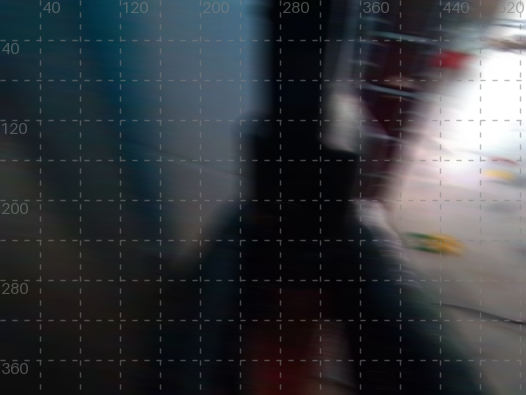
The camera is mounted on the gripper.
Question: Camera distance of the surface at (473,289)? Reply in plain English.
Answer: Somewhere near 91.7 cm.

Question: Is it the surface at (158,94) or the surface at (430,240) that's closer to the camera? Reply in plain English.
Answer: The surface at (158,94) is the nearer one.

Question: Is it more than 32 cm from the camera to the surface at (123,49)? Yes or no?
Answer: yes

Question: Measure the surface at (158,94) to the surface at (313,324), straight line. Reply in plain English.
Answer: Around 43.8 cm, point to point.

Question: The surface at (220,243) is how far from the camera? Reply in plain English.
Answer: Roughly 6.6 cm from the viewpoint.

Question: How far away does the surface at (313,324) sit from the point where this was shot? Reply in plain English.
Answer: 8.2 cm.

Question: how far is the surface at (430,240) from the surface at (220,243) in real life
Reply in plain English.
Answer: I get 110.4 cm.

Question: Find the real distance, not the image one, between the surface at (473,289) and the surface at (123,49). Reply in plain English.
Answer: Somewhere around 100.0 cm.

